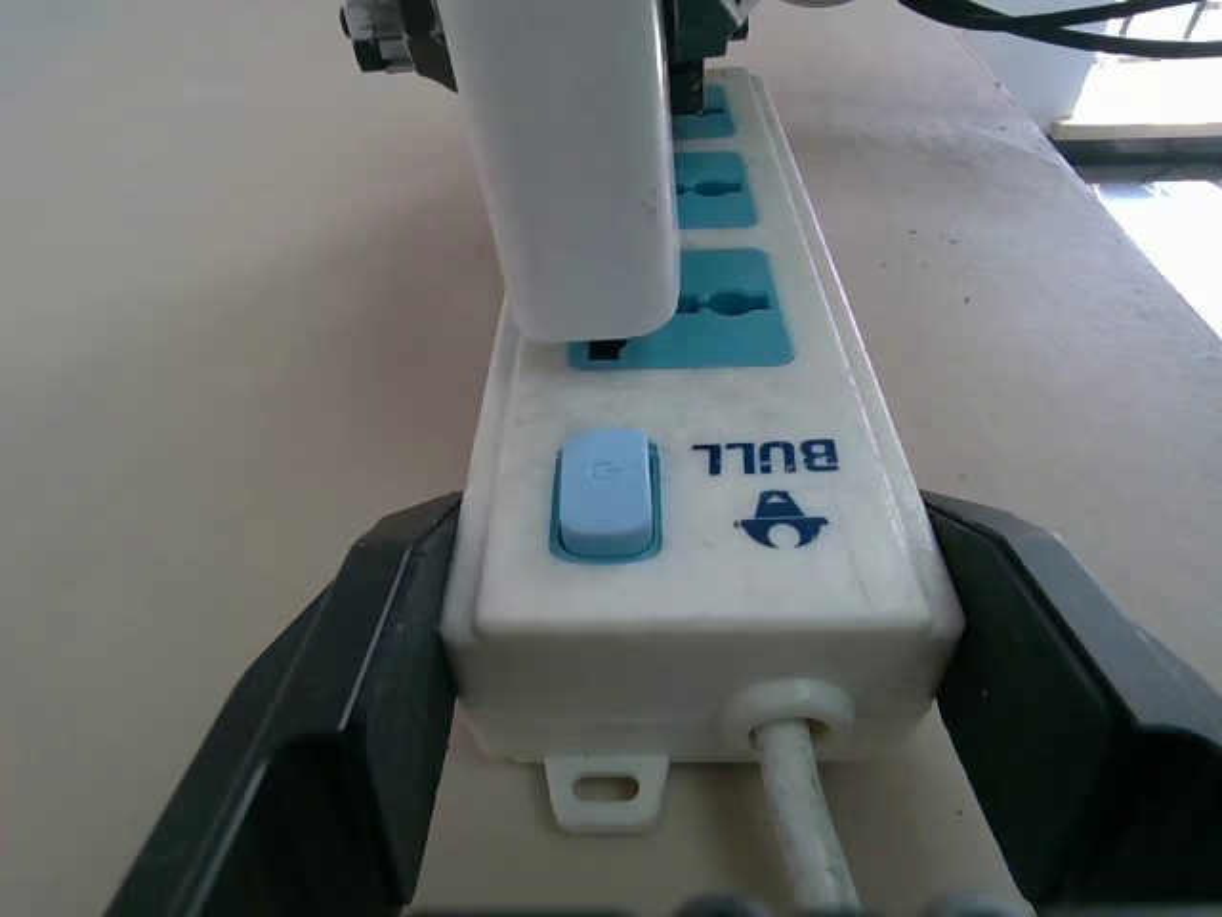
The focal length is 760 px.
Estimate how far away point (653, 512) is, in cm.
8.9
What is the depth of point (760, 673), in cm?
8.2
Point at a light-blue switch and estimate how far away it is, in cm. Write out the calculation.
Location: (604, 495)
Edge pixels: (558, 496), (650, 491)
Apparent span = sqrt((650 - 558)**2 + (496 - 491)**2) = 92 px
Actual span ~ 1.1 cm
Depth = focal length * actual span / apparent span = 760 * 1.1 / 92 = 9.1 cm
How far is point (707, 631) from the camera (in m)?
0.079
